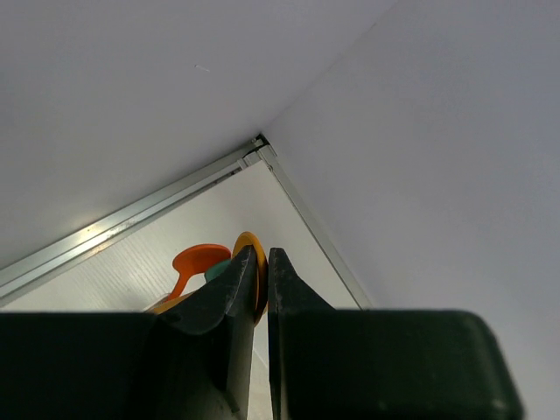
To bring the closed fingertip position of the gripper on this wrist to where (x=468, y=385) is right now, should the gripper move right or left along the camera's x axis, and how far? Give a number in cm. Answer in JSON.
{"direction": "right", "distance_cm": 2.2}

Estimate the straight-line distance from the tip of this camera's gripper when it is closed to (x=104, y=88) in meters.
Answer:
0.119

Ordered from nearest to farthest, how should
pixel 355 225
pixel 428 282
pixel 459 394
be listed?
pixel 459 394 < pixel 428 282 < pixel 355 225

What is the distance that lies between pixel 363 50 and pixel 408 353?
15.67 inches

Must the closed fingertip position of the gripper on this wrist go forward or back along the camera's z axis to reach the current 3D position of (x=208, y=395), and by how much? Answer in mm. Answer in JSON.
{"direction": "back", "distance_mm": 81}

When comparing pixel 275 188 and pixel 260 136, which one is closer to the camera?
pixel 275 188

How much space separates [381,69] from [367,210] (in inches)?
7.40

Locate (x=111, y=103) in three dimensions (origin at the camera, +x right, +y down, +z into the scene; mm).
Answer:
(-93, -63, 191)

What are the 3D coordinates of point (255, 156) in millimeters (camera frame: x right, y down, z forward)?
(-34, -92, 533)

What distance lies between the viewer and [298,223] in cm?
52.9

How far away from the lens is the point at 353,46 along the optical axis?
14.76 inches

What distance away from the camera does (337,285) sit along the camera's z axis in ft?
1.749

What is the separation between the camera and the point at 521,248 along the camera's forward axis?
360 mm

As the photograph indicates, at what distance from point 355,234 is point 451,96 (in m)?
0.240

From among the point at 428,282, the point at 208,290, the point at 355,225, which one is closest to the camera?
the point at 208,290

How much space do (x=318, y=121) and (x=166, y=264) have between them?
269 mm

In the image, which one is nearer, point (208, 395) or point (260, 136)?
point (208, 395)

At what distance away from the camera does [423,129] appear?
370 millimetres

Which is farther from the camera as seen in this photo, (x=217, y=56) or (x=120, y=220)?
(x=120, y=220)

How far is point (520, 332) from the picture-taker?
16.12 inches

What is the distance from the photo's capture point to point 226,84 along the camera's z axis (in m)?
0.266

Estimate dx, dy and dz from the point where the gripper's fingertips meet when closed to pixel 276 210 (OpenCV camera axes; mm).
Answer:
(5, -24, 364)

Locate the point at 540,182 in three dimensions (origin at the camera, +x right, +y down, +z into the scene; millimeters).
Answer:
(248, -31, 318)

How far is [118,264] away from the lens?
37.7 cm

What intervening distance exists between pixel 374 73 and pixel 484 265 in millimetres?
257

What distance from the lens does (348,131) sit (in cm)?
43.7

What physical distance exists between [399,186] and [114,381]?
0.429 metres
